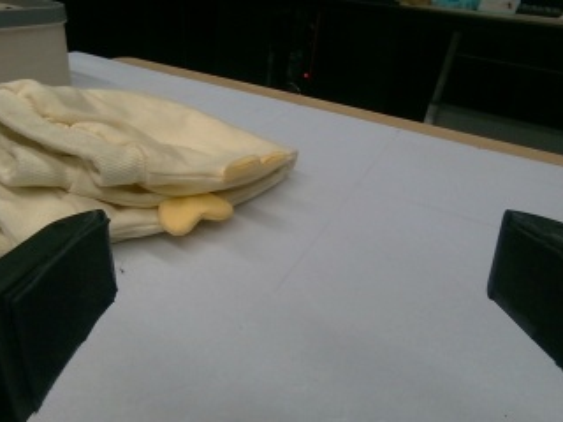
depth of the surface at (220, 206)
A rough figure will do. 9 inches.
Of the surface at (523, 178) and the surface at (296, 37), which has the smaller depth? The surface at (523, 178).
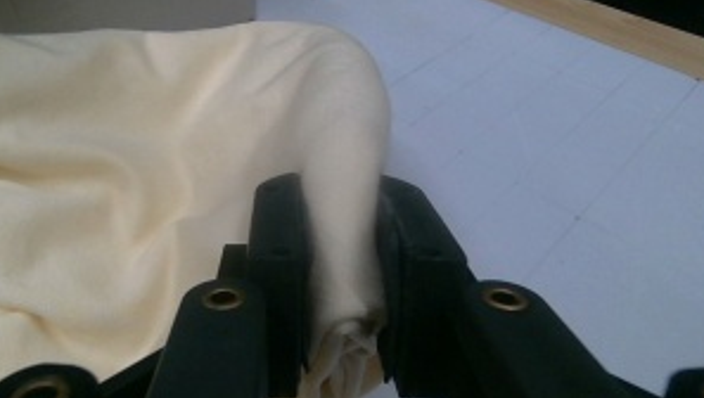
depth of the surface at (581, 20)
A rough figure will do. 16 inches.
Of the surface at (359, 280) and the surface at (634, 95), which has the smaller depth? The surface at (359, 280).
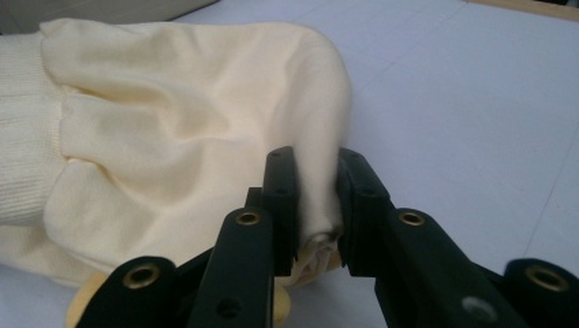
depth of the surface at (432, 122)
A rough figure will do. 7 inches.
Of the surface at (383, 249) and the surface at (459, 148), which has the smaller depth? The surface at (383, 249).
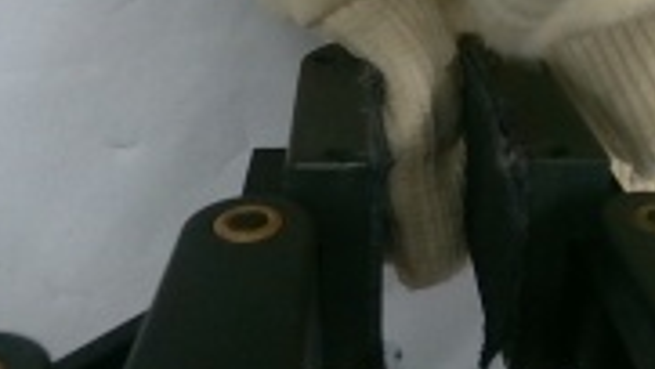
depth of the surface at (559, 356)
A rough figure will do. 3 inches.
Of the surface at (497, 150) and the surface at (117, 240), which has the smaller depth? The surface at (497, 150).
